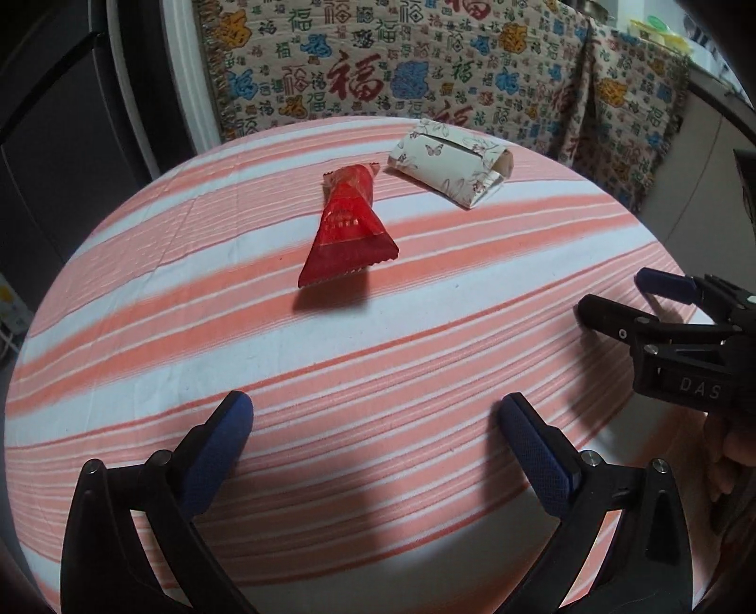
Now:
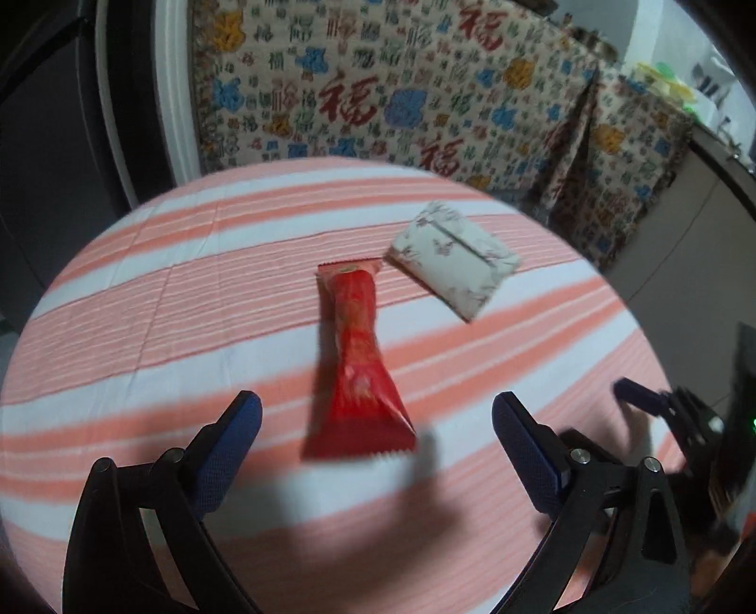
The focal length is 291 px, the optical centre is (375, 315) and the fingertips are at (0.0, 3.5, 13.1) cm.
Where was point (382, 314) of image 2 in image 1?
[381, 203]
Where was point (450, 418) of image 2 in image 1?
[450, 277]
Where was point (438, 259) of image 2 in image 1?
[431, 159]
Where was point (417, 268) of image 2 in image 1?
[413, 170]
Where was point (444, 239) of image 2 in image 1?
[435, 143]
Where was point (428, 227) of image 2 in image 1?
[420, 137]
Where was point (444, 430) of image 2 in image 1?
[445, 287]
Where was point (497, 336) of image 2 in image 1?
[497, 220]
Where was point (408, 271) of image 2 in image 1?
[407, 175]
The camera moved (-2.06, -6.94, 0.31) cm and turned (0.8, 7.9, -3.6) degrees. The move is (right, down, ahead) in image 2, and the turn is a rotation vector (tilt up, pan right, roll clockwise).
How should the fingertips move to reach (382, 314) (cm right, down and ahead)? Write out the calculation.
Match in image 1: (381, 203)
Lens distortion: small
Corrected for the turn = (381, 203) rotated by (-0.8, -7.9, 3.6) degrees = (348, 206)
Parallax in y = 206 - 314 = -108 px
Pixels from centre = 206 - 315 = -109 px
Depth = (focal length * move down - pixels from centre * move ahead) / parallax = (291 * (-6.94) - (-109) * 0.31) / (-108) = (-2019.54 - (-33.79)) / (-108) = -1985.75 / (-108) = 18.4 cm
Right of the camera = (x - centre x) * depth / focal length = (382 - 375) * 18.4 / 291 = 0.4 cm
Down from the camera = (y - centre y) * depth / focal length = (314 - 315) * 18.4 / 291 = -0.1 cm
From the fingertips = (right, down, depth) - fingertips = (0.4, -0.1, 18.4) - (0.0, 3.5, 13.1) = (0.4, -3.6, 5.3) cm
Between the fingers? no
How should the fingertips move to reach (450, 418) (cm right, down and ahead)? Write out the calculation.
Match in image 1: (450, 277)
Lens distortion: small
Corrected for the turn = (450, 277) rotated by (-0.8, -7.9, 3.6) degrees = (410, 285)
Parallax in y = 285 - 418 = -133 px
Pixels from centre = 285 - 315 = -30 px
Depth = (focal length * move down - pixels from centre * move ahead) / parallax = (291 * (-6.94) - (-30) * 0.31) / (-133) = (-2019.54 - (-9.3)) / (-133) = -2010.24 / (-133) = 15.1 cm
Right of the camera ~ 4.1 cm
Down from the camera ~ 5.7 cm
From the fingertips = (right, down, depth) - fingertips = (4.1, 5.7, 15.1) - (0.0, 3.5, 13.1) = (4.1, 2.2, 2.0) cm
Between the fingers? no
